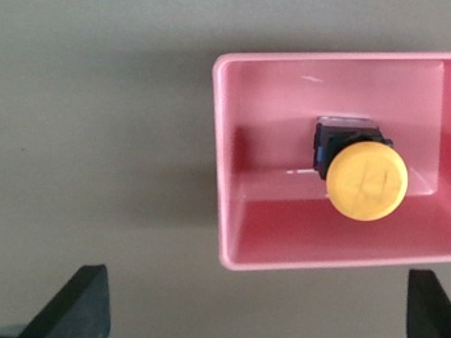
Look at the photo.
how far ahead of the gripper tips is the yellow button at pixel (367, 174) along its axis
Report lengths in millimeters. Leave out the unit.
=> 76
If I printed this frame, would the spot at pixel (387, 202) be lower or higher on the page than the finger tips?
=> Higher.
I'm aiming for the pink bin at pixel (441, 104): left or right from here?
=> right
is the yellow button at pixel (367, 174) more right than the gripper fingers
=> Yes.
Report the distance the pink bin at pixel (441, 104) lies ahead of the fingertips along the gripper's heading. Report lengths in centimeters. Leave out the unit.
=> 16.1
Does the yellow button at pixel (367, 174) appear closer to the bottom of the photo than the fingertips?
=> No.
